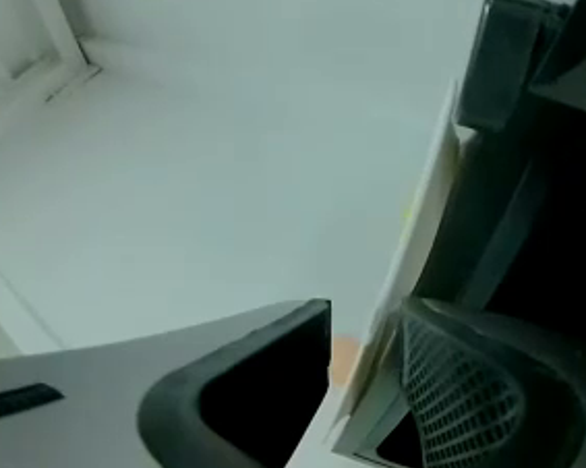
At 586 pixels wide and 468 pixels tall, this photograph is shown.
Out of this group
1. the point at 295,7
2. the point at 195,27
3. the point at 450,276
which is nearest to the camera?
the point at 450,276

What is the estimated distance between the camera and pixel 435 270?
0.456 feet

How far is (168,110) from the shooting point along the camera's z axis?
3.718 ft

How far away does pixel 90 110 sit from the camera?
4.004 ft

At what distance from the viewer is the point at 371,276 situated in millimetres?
781

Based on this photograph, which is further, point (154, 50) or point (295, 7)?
point (154, 50)

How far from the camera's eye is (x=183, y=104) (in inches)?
44.91

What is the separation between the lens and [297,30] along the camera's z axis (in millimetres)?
714

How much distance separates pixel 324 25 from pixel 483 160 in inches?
29.55

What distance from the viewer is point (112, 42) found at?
116.5 centimetres

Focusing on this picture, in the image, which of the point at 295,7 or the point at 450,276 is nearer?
the point at 450,276

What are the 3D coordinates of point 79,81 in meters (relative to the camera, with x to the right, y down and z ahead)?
(-1.103, -0.677, 1.348)

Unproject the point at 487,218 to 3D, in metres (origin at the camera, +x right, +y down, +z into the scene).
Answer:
(0.077, -0.003, 0.110)

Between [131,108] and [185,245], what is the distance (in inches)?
27.73

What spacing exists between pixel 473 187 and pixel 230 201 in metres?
0.855

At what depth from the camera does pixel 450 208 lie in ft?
0.394

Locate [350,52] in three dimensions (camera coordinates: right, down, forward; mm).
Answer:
(135, -455, 690)

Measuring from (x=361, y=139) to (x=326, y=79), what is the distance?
0.719ft

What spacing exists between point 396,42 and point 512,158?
2.247 feet

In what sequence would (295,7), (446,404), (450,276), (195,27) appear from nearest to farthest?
(446,404) → (450,276) → (295,7) → (195,27)

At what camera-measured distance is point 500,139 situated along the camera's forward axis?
0.300 feet

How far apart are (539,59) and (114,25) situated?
5.102ft

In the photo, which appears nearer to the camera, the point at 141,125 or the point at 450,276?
the point at 450,276
